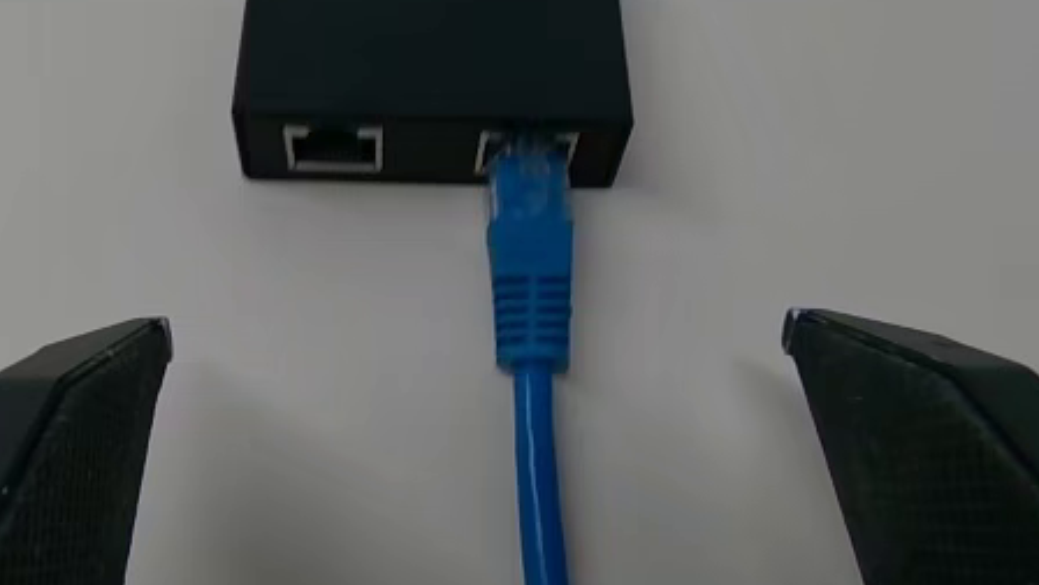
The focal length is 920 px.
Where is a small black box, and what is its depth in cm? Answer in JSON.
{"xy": [427, 24], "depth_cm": 13.3}
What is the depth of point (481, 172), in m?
0.138
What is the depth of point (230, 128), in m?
0.146
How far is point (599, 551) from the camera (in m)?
0.114
